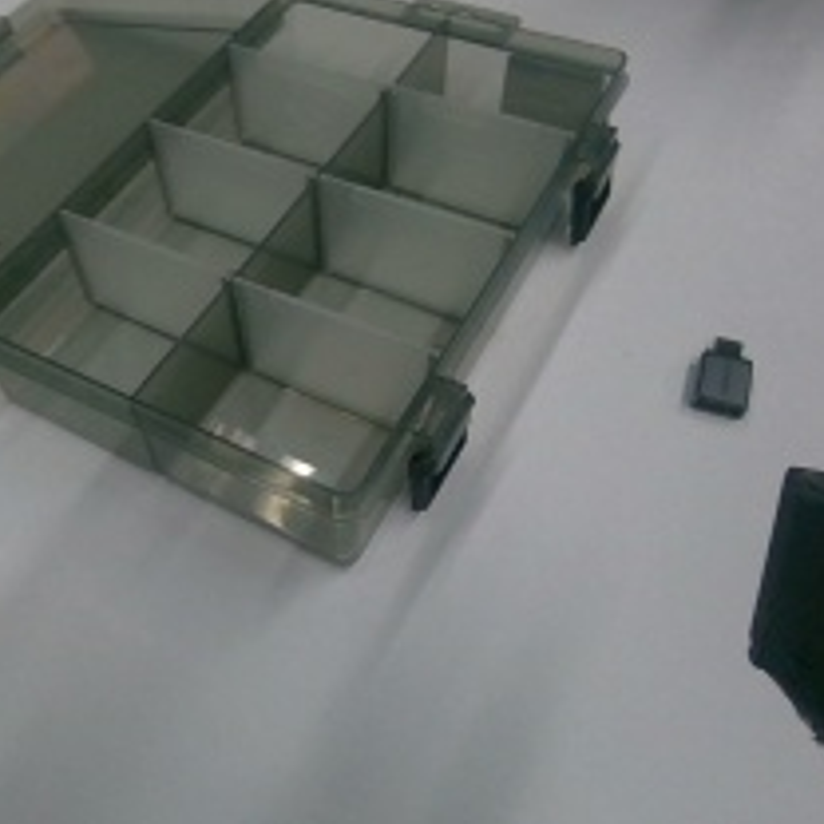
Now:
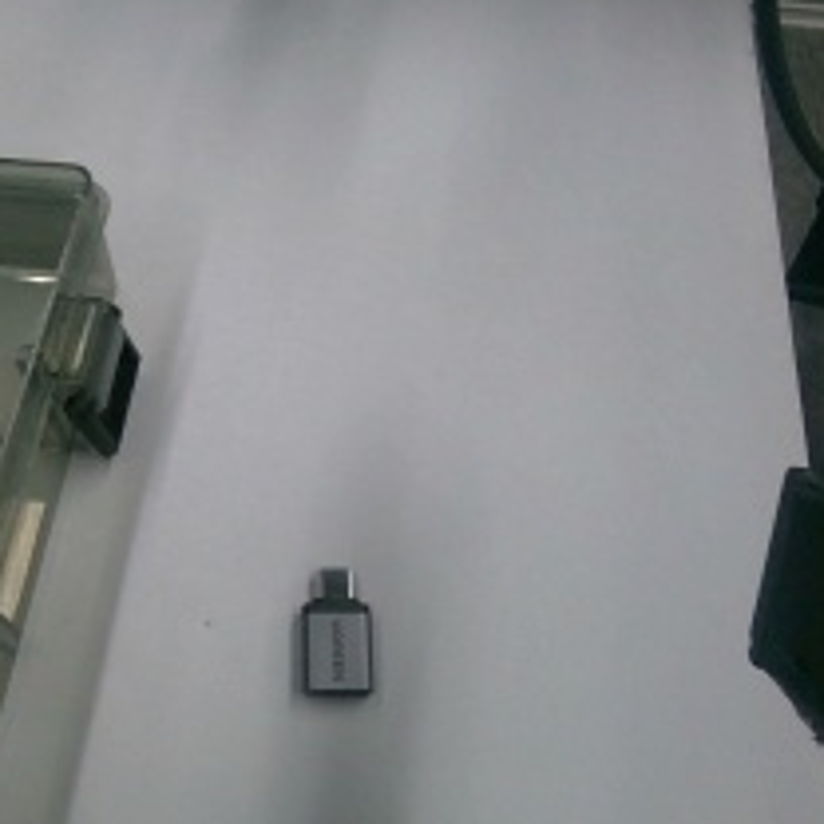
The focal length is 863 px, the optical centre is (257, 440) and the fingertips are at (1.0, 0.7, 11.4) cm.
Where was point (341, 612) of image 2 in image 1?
[733, 360]
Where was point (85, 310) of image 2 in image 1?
[605, 137]
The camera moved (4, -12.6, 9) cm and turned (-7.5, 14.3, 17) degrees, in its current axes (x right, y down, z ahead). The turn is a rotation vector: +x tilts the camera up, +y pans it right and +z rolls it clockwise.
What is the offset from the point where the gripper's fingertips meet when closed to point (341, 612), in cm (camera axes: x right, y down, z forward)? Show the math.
Match in image 1: (733, 360)
Lens distortion: small
Corrected for the turn = (733, 360) rotated by (7.5, -14.3, -17) degrees = (438, 160)
Parallax in y = 160 − 612 = -452 px
Pixels from centre = 160 − 440 = -280 px
Depth = (focal length × move down − pixels from centre × move ahead) / parallax = (863 × (-12.6) − (-280) × 9) / (-452) = (-10873.8 − (-2520)) / (-452) = -8353.8 / (-452) = 18.5 cm
Right of the camera = (x − centre x) × depth / focal length = (341 − 257) × 18.5 / 863 = 1.8 cm
Down from the camera = (y − centre y) × depth / focal length = (612 − 440) × 18.5 / 863 = 3.7 cm
Offset = (right, down, depth) − fingertips = (1.8, 3.7, 18.5) − (1.0, 0.7, 11.4) = (0.8, 3.0, 7.1) cm
Is that point where the fingertips would close? no
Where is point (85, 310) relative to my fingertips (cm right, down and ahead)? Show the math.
Match in image 1: (605, 137)
Lens distortion: small
Corrected for the turn = (605, 137) rotated by (7.5, -14.3, -17) degrees = (271, -35)
Parallax in y = -35 − 310 = -345 px
Pixels from centre = -35 − 440 = -475 px
Depth = (focal length × move down − pixels from centre × move ahead) / parallax = (863 × (-12.6) − (-475) × 9) / (-345) = (-10873.8 − (-4275)) / (-345) = -6598.8 / (-345) = 19.1 cm
Right of the camera = (x − centre x) × depth / focal length = (85 − 257) × 19.1 / 863 = -3.8 cm
Down from the camera = (y − centre y) × depth / focal length = (310 − 440) × 19.1 / 863 = -2.9 cm
Offset = (right, down, depth) − fingertips = (-3.8, -2.9, 19.1) − (1.0, 0.7, 11.4) = (-4.8, -3.6, 7.7) cm
Is that point where the fingertips would close? no
